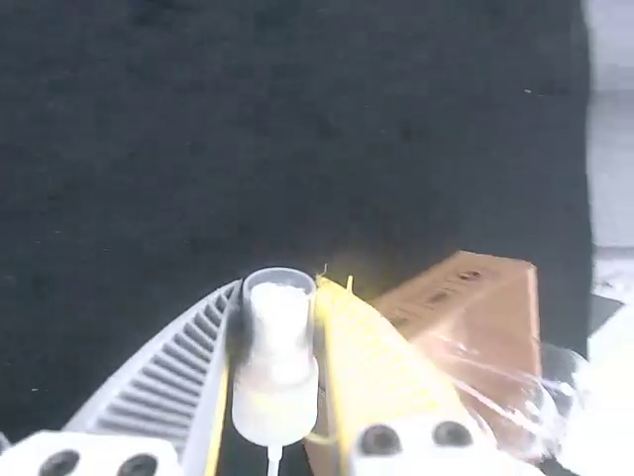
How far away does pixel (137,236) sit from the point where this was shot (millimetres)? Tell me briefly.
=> The z-distance from the camera to pixel (137,236) is 198 mm.
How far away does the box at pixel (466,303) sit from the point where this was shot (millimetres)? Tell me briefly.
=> The z-distance from the camera to the box at pixel (466,303) is 243 mm.
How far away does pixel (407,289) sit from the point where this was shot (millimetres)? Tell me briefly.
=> The z-distance from the camera to pixel (407,289) is 275 mm.
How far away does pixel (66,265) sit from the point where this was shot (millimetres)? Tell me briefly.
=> The z-distance from the camera to pixel (66,265) is 185 mm.
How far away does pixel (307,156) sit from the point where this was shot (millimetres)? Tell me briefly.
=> The z-distance from the camera to pixel (307,156) is 239 mm.
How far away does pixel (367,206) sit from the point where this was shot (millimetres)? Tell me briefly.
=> The z-distance from the camera to pixel (367,206) is 264 mm.
